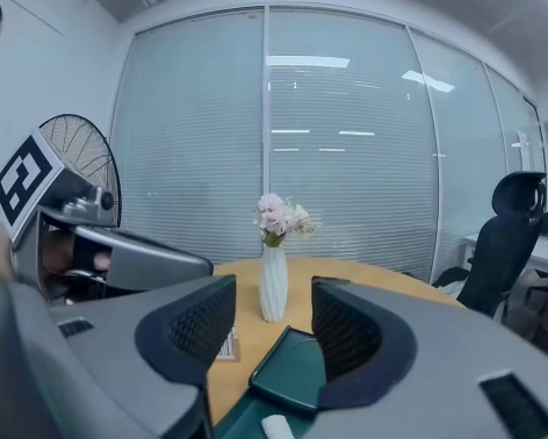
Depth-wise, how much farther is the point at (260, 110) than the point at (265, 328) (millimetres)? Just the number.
391
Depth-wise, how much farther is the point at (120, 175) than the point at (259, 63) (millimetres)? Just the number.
125
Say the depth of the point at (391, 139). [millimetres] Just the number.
840
